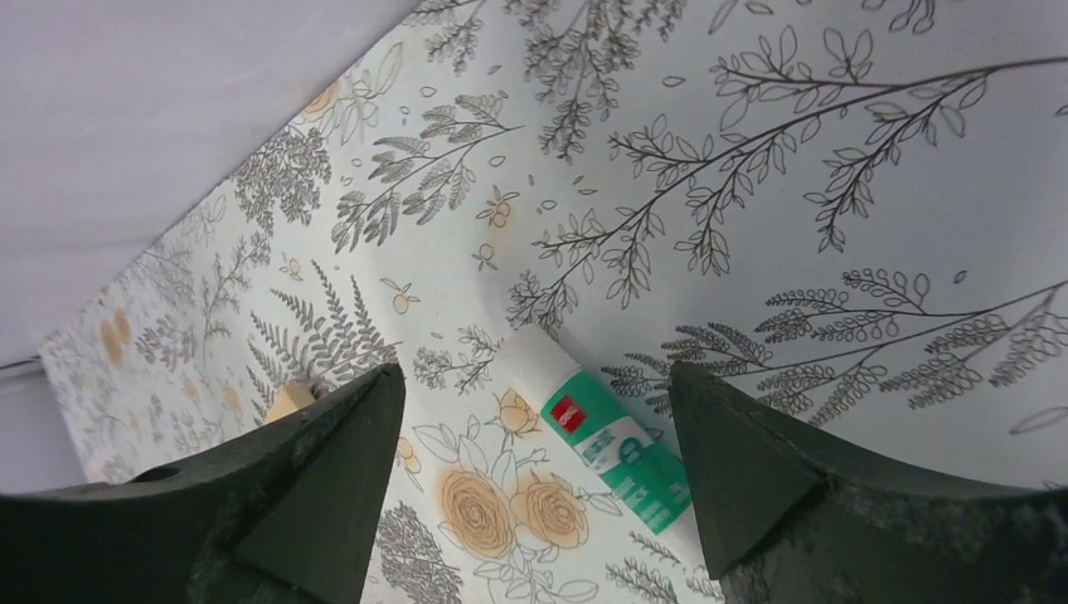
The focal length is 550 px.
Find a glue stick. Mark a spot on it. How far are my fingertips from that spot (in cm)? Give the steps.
Where the fingertips would meet: at (536, 375), depth ≈ 14.9 cm
Glue stick: at (632, 459), depth ≈ 16.0 cm
Forward = object depth - fingertip depth = 16.0 - 14.9 = 1.1 cm
Right of the fingertips ≈ 2.8 cm
Down from the fingertips ≈ 2.6 cm
Distance = √(forward² + right² + down²) = √(1.1² + 2.8² + 2.6²) = 4.0 cm
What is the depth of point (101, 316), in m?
0.43
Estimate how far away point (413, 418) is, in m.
0.23
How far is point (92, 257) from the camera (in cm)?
32.7
